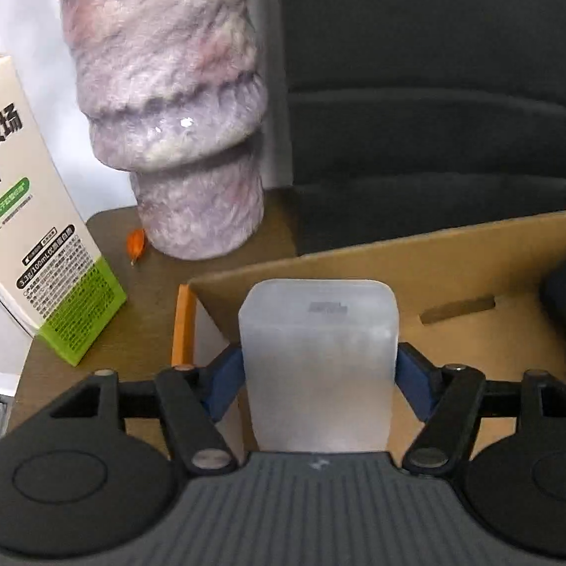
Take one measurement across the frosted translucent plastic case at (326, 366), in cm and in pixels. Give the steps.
Actual size ≈ 5.5 cm
Edge pixels: (244, 365), (395, 367)
Size in pixels = √((395 - 244)² + (367 - 365)²) = 151 px
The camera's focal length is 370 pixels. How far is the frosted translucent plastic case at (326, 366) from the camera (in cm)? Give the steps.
Depth = focal length · actual size / size in pixels = 370 · 5.5 / 151 = 13.5 cm
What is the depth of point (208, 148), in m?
0.207
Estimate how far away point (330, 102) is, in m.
0.203
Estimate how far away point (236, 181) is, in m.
0.260
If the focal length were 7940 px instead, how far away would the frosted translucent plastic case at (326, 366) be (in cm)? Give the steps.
Depth = focal length · actual size / size in pixels = 7940 · 5.5 / 151 = 289.2 cm
